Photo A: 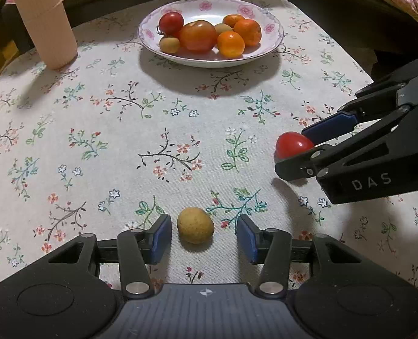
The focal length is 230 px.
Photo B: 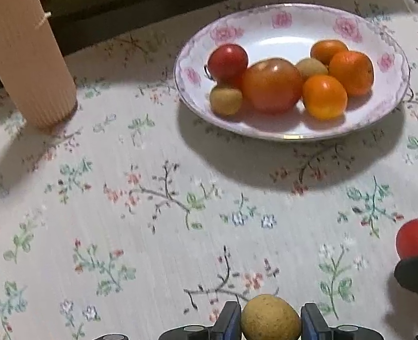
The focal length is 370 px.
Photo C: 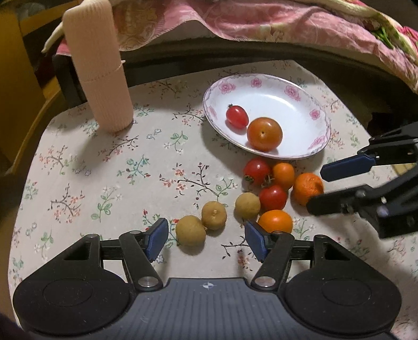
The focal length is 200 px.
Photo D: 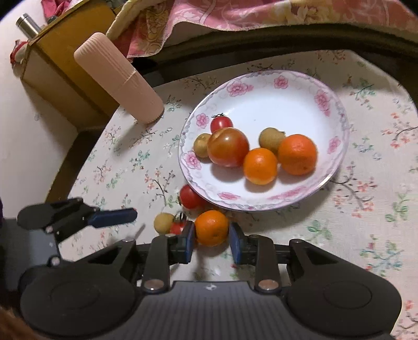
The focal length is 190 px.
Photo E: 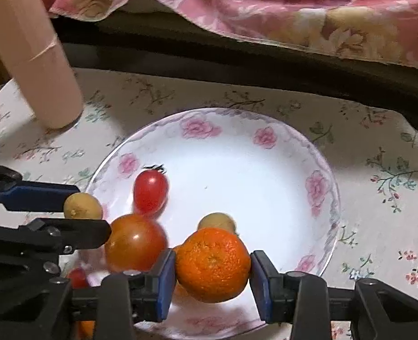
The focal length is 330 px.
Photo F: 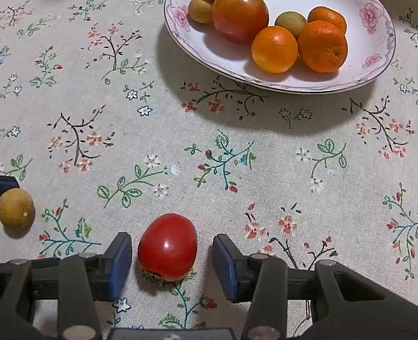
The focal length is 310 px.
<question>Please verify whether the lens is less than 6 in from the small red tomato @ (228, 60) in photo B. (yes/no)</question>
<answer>No</answer>
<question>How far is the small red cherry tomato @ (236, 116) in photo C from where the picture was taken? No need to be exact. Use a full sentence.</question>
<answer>The small red cherry tomato @ (236, 116) in photo C has a depth from the camera of 10 in.</answer>
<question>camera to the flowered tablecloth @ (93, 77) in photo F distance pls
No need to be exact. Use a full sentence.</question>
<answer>In camera coordinates, the flowered tablecloth @ (93, 77) in photo F has a depth of 9 in.</answer>
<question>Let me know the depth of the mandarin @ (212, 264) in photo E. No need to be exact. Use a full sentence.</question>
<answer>In camera coordinates, the mandarin @ (212, 264) in photo E has a depth of 5 in.</answer>
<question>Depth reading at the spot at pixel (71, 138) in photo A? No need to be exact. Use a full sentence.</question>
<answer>The camera's distance to the spot at pixel (71, 138) in photo A comes out to 8 in.</answer>
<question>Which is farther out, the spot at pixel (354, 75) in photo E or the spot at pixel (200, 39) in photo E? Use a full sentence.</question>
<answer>From the camera's viewpoint, the farther of the spot at pixel (354, 75) in photo E and the spot at pixel (200, 39) in photo E is the spot at pixel (200, 39) in photo E.</answer>
